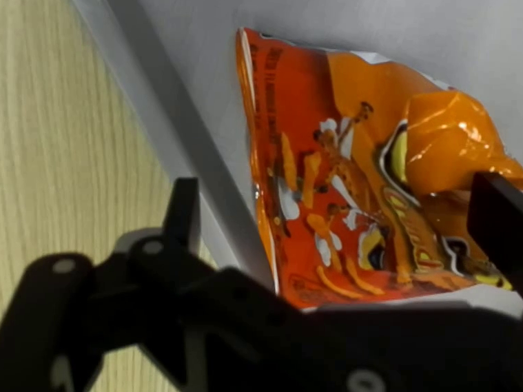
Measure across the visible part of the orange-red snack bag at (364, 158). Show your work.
Real span ≈ 8.9 cm
Edges: (252, 171), (501, 143)
Apparent span = √((501 − 252)² + (171 − 143)²) = 251 px
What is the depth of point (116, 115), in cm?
21.4
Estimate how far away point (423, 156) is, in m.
0.153
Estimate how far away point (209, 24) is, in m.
0.201
